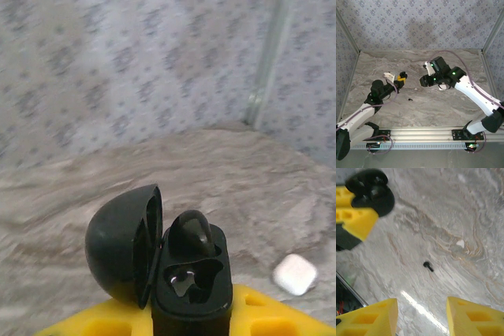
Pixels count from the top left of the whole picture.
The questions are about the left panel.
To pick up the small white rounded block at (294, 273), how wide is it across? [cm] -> 4.6 cm
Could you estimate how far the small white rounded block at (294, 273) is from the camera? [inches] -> 15.3 in
